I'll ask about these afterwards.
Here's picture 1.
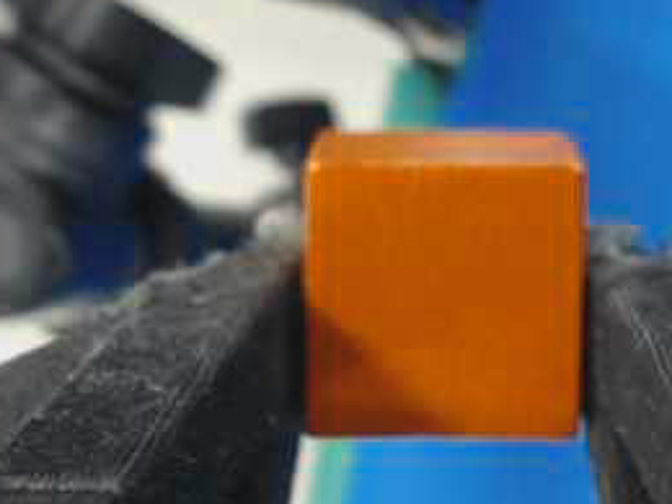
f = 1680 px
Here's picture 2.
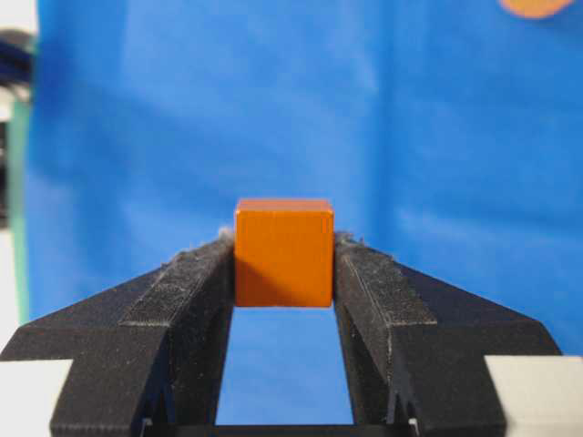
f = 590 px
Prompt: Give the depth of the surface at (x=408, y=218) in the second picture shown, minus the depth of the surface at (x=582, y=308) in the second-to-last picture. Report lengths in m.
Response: 0.227 m

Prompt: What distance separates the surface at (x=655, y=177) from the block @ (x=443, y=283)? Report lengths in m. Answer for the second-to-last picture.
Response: 0.263 m

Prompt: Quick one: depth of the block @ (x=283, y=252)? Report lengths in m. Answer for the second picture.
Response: 0.150 m

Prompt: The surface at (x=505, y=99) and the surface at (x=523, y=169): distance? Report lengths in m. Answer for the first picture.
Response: 0.255 m

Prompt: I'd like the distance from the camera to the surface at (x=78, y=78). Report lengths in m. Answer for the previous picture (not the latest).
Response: 0.287 m

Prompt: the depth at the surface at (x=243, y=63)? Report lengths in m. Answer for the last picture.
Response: 0.386 m

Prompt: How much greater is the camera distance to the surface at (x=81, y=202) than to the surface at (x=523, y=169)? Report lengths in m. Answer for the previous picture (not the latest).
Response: 0.141 m

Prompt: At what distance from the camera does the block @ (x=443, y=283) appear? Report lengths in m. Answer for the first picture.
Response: 0.151 m

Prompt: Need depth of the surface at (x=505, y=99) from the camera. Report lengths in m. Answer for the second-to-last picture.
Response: 0.400 m

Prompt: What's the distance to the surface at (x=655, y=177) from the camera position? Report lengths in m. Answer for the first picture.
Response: 0.405 m

